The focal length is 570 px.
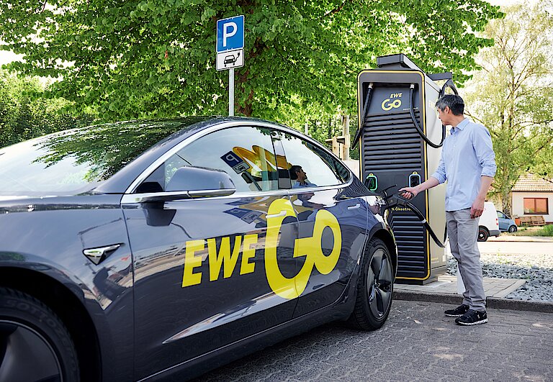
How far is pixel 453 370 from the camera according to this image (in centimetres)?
369

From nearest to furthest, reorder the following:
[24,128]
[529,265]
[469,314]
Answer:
[469,314], [529,265], [24,128]

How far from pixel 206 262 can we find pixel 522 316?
3.73 m

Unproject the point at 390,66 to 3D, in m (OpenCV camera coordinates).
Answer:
(1.36, -1.48, 6.80)

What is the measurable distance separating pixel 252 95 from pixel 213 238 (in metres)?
9.38

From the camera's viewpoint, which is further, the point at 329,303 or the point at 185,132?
the point at 329,303

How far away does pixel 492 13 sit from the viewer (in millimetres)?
12078

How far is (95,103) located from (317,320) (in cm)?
951

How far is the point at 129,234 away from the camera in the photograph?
2465 millimetres

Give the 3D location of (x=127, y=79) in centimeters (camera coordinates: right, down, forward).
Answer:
(-297, -222, 1138)

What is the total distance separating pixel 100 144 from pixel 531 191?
53.1m

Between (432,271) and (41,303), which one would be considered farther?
(432,271)

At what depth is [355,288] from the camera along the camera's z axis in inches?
172

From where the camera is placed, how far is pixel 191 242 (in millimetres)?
2756

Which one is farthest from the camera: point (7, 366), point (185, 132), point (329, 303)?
point (329, 303)

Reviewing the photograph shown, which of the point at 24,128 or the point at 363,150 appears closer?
the point at 363,150

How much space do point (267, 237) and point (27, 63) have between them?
9858mm

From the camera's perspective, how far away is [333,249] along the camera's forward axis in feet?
13.3

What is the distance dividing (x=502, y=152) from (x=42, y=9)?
92.5 ft

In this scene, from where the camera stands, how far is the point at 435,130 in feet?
22.4

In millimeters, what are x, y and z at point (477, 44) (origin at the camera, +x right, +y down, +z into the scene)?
(4321, -3165, 12344)

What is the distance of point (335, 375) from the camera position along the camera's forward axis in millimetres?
3609

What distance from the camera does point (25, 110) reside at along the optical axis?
39438 mm
